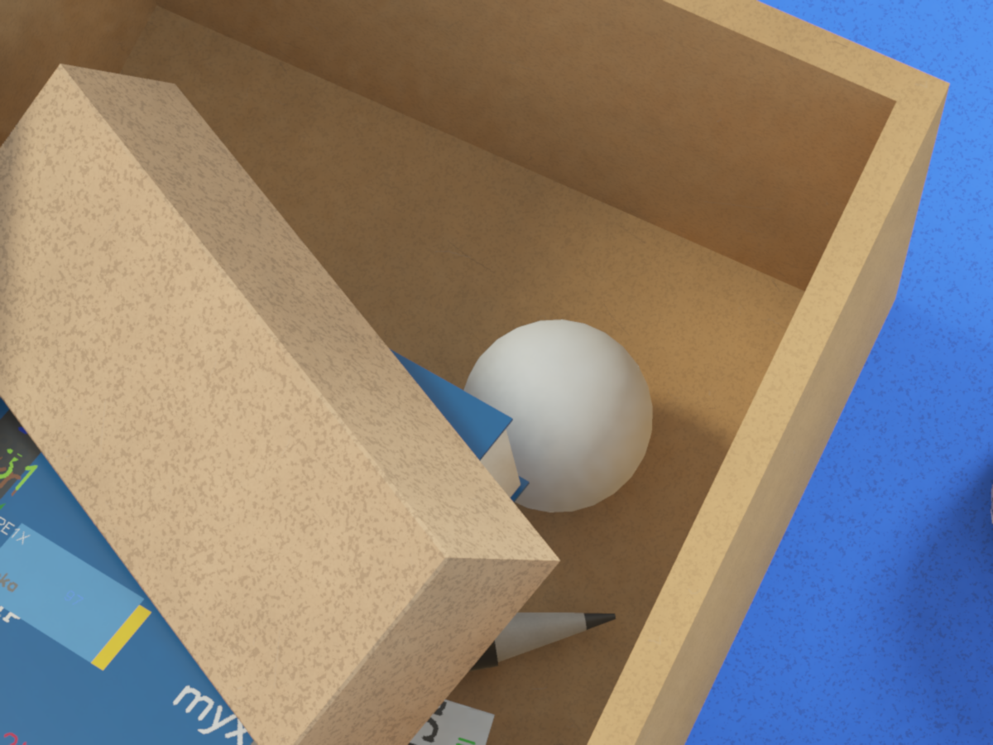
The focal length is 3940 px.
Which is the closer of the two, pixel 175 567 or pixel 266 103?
pixel 175 567

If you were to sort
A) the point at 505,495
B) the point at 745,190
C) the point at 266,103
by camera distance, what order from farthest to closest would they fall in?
the point at 266,103, the point at 745,190, the point at 505,495

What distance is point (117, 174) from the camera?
3.452 feet

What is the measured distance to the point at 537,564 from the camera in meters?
1.01

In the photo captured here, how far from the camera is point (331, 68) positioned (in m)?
1.22

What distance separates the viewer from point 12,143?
3.526ft

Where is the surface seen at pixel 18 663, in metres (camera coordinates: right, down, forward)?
(-0.126, 0.077, 1.040)

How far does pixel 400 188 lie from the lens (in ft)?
4.00

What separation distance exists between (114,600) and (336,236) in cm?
20.4

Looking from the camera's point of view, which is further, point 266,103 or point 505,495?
point 266,103

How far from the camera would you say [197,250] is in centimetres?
103.4

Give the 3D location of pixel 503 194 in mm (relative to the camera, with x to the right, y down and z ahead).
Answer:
(2, -55, 1218)

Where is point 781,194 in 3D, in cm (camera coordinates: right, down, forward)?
(8.3, -5.2, 114.3)

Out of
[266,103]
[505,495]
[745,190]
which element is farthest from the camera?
[266,103]

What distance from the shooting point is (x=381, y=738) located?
103.3 cm

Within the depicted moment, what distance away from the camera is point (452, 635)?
1.01m

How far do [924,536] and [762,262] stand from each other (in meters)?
0.10

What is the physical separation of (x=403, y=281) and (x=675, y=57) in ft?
0.51

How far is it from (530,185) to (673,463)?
0.10 meters

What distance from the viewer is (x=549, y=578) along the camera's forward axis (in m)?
1.18

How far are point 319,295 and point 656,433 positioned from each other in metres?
0.17
